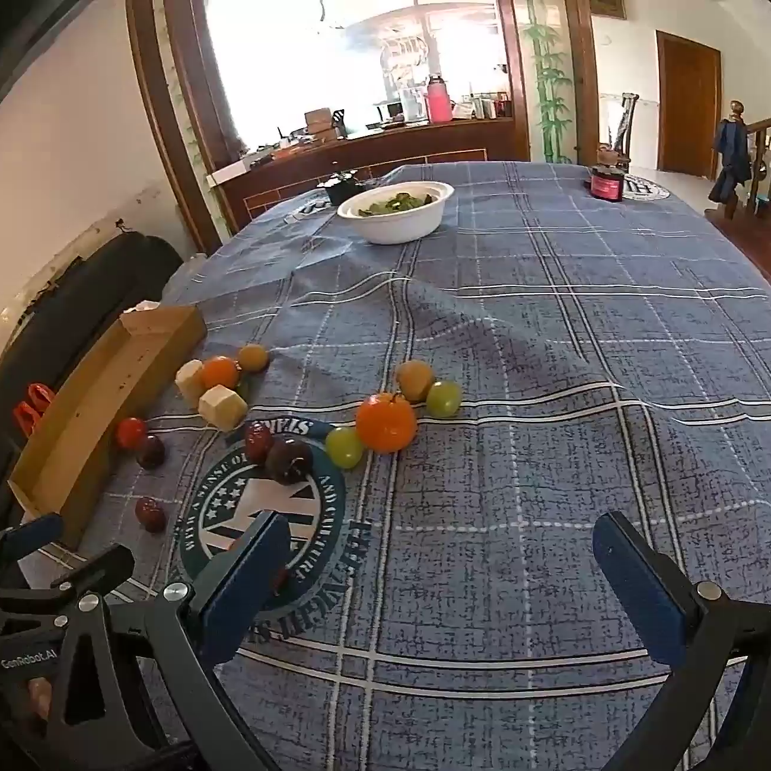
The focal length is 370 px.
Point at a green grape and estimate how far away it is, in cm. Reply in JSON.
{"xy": [342, 445], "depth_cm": 21.2}
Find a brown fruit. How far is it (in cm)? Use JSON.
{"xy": [415, 376], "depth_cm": 23.6}
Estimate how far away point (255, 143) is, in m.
1.135
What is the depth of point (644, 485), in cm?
17.8
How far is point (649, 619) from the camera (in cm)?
6.6
